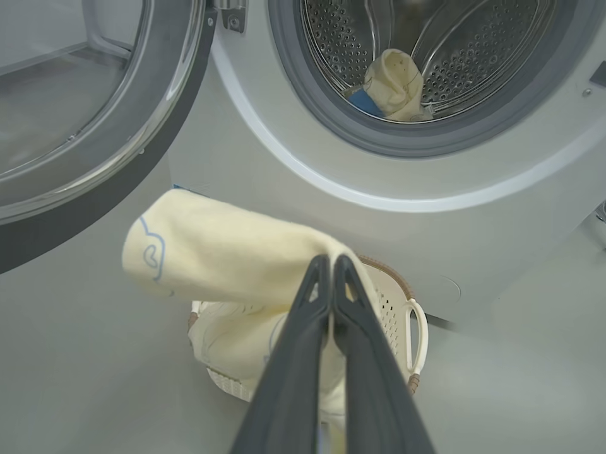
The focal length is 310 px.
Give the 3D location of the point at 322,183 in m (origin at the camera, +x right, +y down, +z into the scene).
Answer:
(0.029, -0.063, 0.453)

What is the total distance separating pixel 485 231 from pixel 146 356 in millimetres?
535

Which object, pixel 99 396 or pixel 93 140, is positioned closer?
pixel 93 140

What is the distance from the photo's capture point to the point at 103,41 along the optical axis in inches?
9.18

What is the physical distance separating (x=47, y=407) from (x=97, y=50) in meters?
0.452

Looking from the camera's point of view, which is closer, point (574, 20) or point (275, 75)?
point (574, 20)

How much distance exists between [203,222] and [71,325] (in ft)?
1.639

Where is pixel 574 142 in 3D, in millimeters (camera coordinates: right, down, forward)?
(316, -98, 325)

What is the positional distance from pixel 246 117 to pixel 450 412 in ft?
1.793

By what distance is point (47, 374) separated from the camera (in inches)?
17.58

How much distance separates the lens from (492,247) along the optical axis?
0.443 meters

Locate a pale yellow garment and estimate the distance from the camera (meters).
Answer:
(211,246), 0.131 meters

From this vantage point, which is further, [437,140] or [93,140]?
[437,140]

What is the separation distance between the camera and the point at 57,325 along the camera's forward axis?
492 mm

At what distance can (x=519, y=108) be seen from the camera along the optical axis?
32.9cm

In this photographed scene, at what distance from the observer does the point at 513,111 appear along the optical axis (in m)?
0.333

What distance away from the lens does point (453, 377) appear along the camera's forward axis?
52.1 centimetres

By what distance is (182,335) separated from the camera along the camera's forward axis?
50.8 cm
